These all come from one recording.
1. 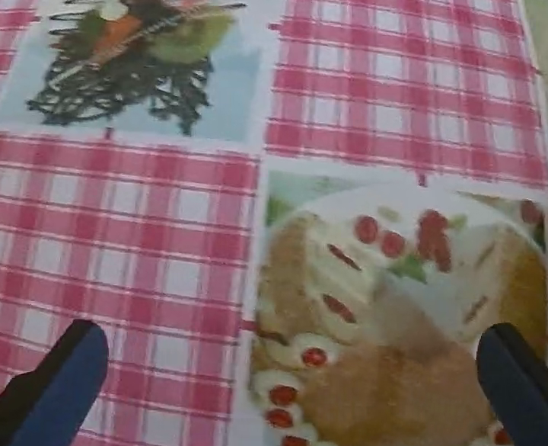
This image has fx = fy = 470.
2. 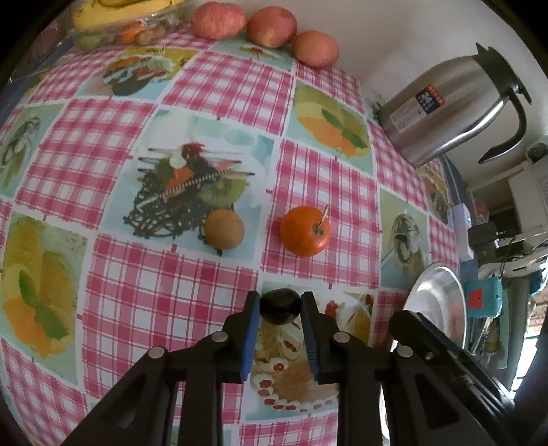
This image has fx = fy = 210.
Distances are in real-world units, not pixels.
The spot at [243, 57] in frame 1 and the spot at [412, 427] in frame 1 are one hundred fifty-eight millimetres apart.
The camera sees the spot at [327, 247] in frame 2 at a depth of one hundred seventy-five millimetres.
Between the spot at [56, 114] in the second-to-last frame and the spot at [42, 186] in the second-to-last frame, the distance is thirty-two millimetres.
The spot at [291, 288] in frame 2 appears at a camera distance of one hundred fifty-four millimetres.
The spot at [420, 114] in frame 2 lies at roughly two hundred six millimetres from the camera.
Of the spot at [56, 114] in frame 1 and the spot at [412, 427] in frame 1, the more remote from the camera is the spot at [56, 114] in frame 1.
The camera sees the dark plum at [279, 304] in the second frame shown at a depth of one hundred twenty-six millimetres.
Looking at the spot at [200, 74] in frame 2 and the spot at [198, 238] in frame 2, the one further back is the spot at [200, 74] in frame 2.
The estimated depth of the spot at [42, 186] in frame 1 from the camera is one hundred sixty-seven millimetres.
